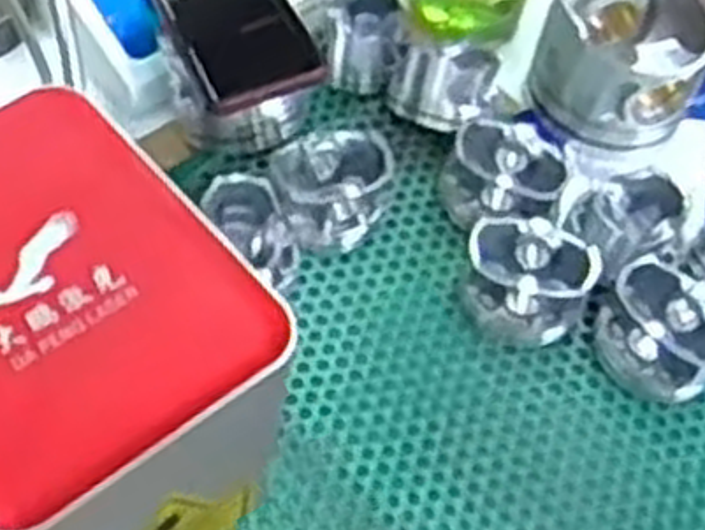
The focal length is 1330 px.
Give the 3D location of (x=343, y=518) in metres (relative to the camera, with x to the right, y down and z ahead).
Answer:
(-0.005, 0.138, 0.733)

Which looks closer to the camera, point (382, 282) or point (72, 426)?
point (72, 426)

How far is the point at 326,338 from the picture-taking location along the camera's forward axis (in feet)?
2.637

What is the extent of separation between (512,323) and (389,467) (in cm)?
12.3

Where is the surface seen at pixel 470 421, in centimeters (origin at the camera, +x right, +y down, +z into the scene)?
(6.9, 9.1, 78.9)

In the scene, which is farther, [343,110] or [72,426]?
[343,110]

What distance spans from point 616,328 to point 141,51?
359mm

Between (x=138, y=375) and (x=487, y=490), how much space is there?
1.464ft

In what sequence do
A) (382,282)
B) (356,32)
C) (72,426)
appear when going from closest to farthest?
1. (72,426)
2. (382,282)
3. (356,32)

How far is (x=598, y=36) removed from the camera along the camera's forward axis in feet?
3.115

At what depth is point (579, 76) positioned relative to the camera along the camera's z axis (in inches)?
35.52

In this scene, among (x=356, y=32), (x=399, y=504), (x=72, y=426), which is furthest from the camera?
(x=356, y=32)

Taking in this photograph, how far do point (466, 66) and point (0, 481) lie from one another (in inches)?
23.51

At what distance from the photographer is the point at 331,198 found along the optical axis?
2.702ft

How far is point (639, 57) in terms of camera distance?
3.013 ft

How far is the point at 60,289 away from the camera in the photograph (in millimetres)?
357

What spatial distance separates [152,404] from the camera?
0.345 meters

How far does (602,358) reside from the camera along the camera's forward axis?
0.817m

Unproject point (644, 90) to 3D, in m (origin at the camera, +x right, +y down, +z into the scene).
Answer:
(0.197, -0.118, 0.909)

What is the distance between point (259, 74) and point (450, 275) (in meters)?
0.174

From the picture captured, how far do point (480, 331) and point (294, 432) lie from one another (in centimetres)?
13.9

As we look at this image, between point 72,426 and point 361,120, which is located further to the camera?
point 361,120

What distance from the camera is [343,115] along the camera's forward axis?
90.9cm
